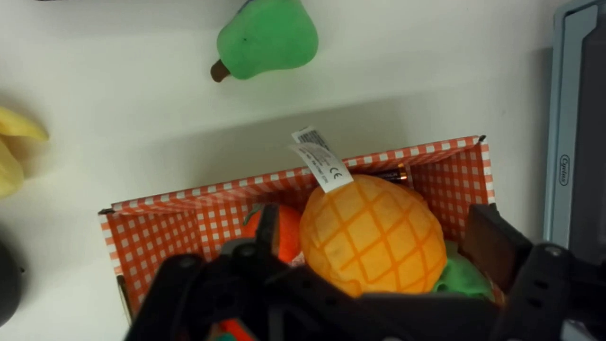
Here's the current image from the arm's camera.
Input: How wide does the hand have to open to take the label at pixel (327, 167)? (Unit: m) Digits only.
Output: 0.017
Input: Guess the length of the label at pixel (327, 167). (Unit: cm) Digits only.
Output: 3.4
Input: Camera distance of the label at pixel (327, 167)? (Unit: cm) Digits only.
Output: 21.3
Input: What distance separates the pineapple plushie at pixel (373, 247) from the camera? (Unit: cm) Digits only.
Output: 19.8
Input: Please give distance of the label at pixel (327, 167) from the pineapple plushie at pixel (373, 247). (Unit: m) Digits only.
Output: 0.055
